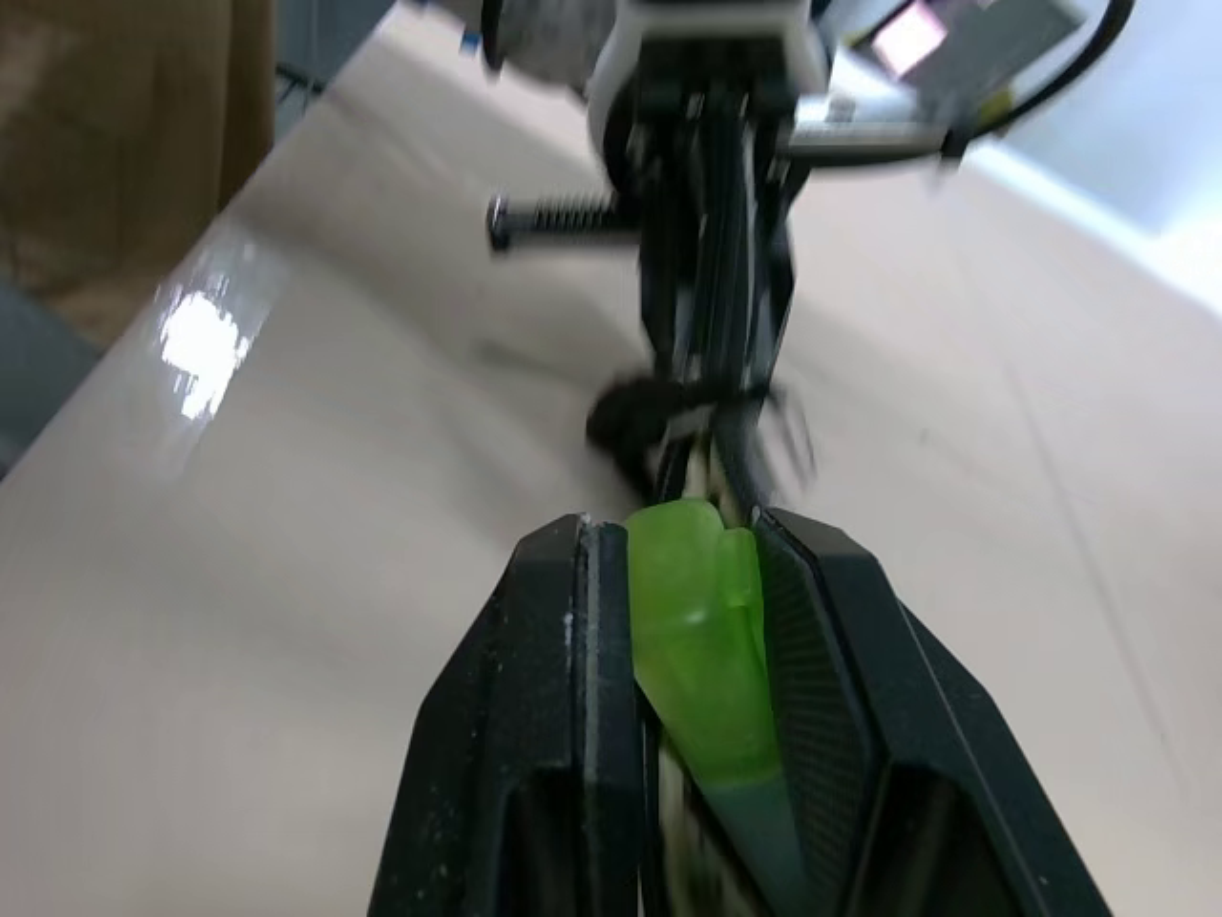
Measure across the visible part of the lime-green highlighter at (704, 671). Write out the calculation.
Real size ≈ 4.0 cm
Edges: (681, 501), (727, 836)
Size in pixels = √((727 - 681)² + (836 - 501)²) = 338 px
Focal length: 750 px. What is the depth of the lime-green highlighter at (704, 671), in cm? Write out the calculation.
Distance from the camera = focal length × real size / size in pixels = 750 × 4.0 / 338 = 8.9 cm
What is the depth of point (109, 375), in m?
0.196
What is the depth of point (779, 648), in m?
0.081
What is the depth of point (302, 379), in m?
0.224
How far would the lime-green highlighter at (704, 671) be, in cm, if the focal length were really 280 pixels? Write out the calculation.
Distance from the camera = focal length × real size / size in pixels = 280 × 4.0 / 338 = 3.3 cm
